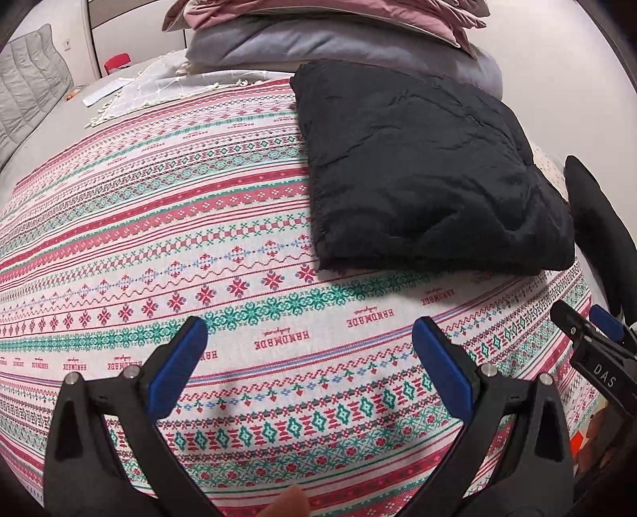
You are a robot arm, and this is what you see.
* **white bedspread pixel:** <159, 222>
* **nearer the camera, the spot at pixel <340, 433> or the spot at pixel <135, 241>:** the spot at pixel <340, 433>
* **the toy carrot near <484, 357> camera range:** not in view
